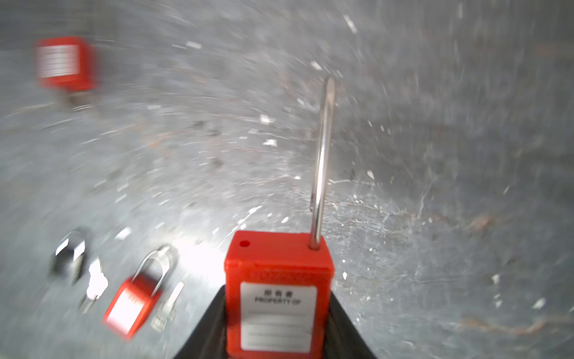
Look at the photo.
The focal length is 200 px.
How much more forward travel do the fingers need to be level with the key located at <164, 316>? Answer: 8 cm
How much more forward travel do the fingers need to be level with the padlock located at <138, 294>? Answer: 8 cm
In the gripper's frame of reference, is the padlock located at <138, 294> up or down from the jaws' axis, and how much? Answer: down 11 cm
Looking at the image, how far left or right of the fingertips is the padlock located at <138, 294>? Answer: left 14 cm
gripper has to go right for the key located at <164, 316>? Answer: no
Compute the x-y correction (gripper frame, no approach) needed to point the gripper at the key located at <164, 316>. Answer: left 13 cm; down 15 cm
